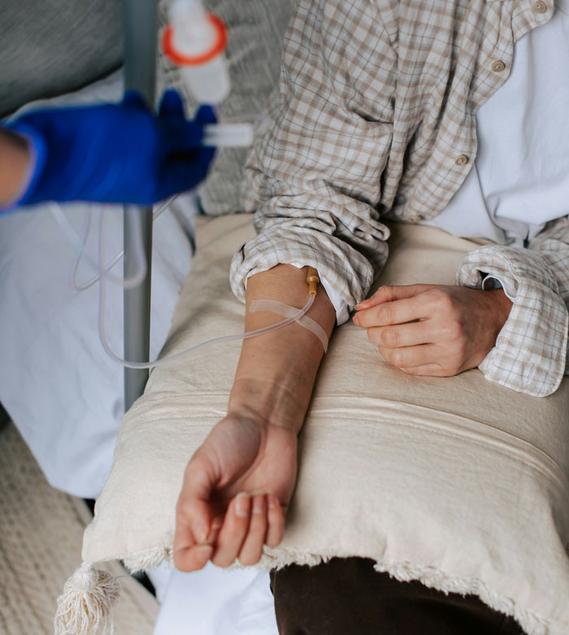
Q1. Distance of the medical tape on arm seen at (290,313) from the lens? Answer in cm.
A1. roughly 83.6 cm

